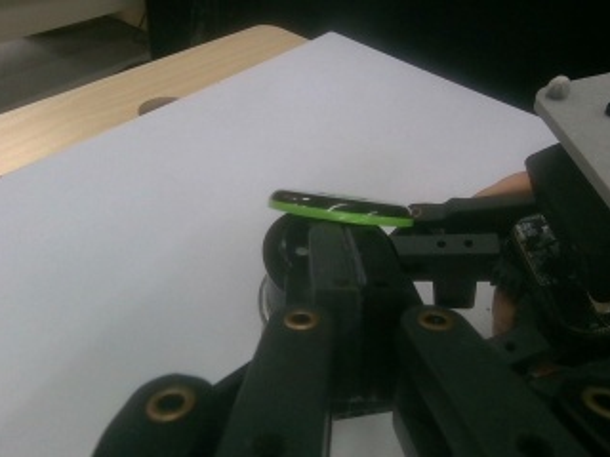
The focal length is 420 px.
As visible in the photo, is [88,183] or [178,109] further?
[178,109]

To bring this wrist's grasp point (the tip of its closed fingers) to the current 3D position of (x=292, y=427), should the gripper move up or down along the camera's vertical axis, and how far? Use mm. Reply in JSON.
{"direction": "down", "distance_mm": 17}

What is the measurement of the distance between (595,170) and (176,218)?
0.739 ft

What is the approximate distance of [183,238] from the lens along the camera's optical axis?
0.252 meters

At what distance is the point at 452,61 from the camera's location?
0.551m

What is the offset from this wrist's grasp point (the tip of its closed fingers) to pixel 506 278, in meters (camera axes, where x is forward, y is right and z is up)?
(0.037, 0.065, -0.011)

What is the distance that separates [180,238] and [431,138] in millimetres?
240

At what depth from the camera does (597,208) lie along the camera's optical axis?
0.343ft

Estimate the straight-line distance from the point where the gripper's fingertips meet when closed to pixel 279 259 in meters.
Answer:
0.017

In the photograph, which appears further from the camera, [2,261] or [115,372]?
[2,261]

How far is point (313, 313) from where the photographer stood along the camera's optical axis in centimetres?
7.3

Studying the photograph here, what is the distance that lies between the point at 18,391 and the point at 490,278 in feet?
0.679

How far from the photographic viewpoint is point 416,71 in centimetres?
46.1

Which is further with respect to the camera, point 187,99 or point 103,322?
point 187,99

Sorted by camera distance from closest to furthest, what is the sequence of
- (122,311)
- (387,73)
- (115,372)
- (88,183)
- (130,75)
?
(115,372) → (122,311) → (88,183) → (130,75) → (387,73)

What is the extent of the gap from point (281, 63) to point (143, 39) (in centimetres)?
160.0

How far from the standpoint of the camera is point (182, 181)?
287mm

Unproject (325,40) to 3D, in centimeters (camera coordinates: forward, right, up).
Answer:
(48.2, 2.3, 21.9)

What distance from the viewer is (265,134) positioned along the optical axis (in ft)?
1.113

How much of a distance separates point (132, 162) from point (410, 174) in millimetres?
210

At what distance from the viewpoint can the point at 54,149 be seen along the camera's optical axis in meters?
0.323

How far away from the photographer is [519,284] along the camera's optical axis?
5.79 inches

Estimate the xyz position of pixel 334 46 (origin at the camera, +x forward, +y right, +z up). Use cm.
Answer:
(47.5, 3.4, 20.9)

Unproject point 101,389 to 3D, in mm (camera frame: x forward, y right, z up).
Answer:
(187, -93, -73)

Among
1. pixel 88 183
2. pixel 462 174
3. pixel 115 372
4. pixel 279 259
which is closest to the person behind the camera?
pixel 279 259

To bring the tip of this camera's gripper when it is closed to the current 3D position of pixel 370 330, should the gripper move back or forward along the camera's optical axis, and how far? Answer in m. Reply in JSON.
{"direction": "back", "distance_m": 0.035}

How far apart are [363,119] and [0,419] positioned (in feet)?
1.072
